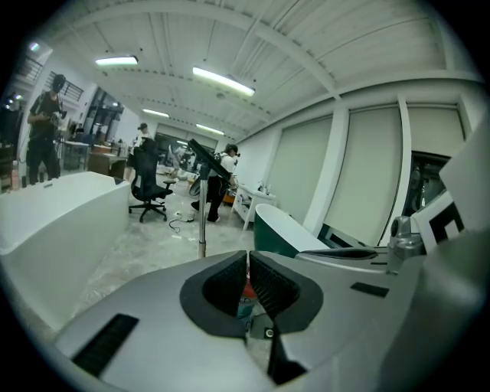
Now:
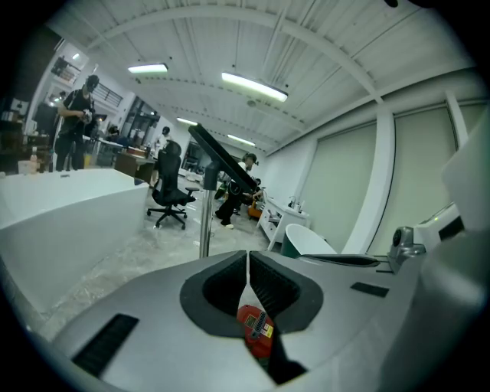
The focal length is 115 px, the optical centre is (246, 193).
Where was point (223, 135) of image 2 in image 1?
[191, 124]
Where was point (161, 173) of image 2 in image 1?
[138, 170]
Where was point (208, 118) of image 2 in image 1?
[176, 108]
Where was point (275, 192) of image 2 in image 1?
[244, 177]
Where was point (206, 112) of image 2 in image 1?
[173, 102]
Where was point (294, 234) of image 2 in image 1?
[264, 212]
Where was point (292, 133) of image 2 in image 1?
[259, 123]
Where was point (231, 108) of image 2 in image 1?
[200, 98]
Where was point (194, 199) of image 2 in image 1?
[171, 191]
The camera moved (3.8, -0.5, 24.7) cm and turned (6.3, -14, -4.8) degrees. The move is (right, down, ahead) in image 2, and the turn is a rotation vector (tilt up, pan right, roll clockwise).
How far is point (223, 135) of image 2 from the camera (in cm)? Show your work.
Same point in image 1: (191, 124)
Lens distortion: too large to triangulate
Depth ≈ 454.6 cm
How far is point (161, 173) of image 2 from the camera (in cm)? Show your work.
Same point in image 1: (138, 170)
Lens distortion: too large to triangulate
Depth ≈ 129.5 cm
